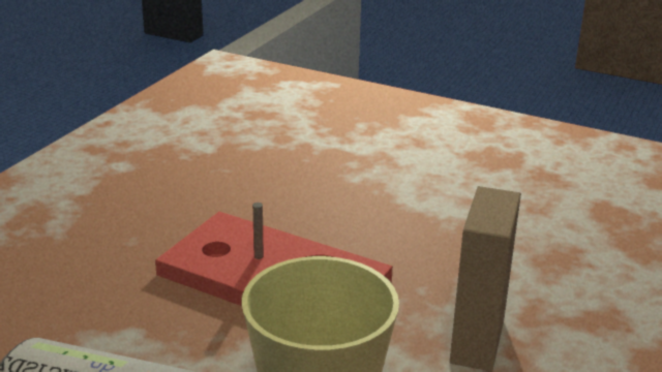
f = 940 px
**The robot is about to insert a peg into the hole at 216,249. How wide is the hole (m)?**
About 0.02 m

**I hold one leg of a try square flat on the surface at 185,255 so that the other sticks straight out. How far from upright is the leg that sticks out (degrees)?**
About 0 deg

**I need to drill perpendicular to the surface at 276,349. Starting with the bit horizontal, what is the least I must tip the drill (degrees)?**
About 9 deg

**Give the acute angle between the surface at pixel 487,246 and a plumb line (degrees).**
About 0 deg

